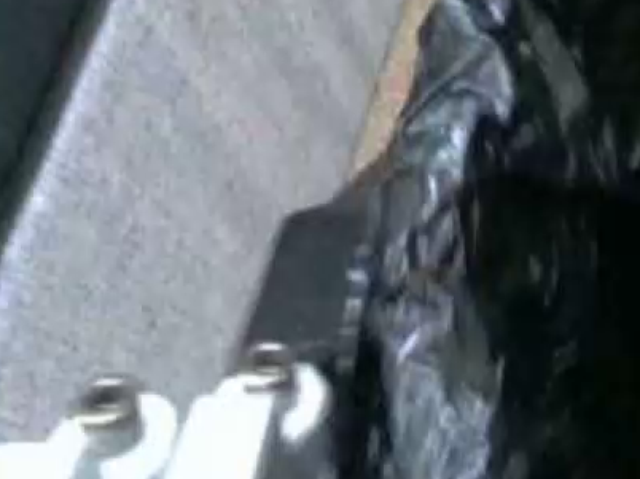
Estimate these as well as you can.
> Is the separation between point (171,93) and the camera under 20 inches?
Yep.
> From this vantage point, how far off is point (45,171)?
Approximately 11.5 inches.
> Camera-to-point (174,67) range?
Approximately 13.0 inches.
> Kindly provide the distance between point (534,85) and point (457,56).
Approximately 0.5 inches.
